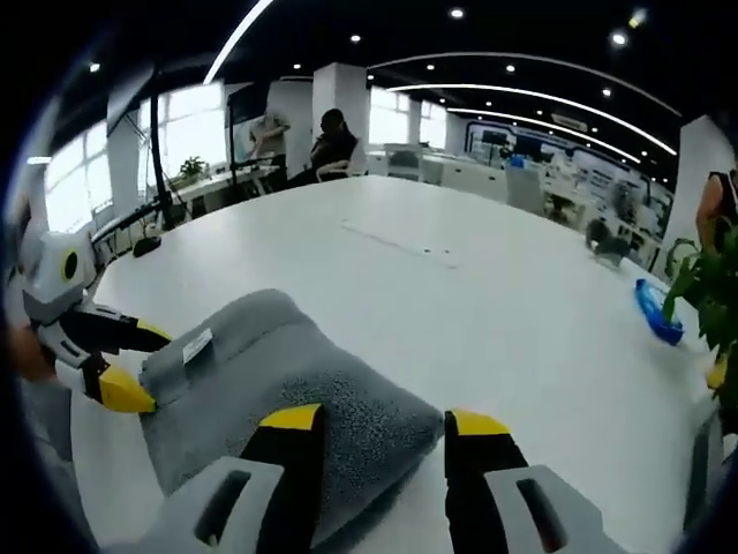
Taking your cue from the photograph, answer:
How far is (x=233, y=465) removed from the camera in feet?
0.160

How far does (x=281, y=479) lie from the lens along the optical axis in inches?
1.94

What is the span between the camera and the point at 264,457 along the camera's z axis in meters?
0.059

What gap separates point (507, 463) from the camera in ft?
0.188

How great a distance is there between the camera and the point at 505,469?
5.5 centimetres

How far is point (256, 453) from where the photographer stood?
6.0 centimetres

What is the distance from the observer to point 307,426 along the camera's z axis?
8.0 cm
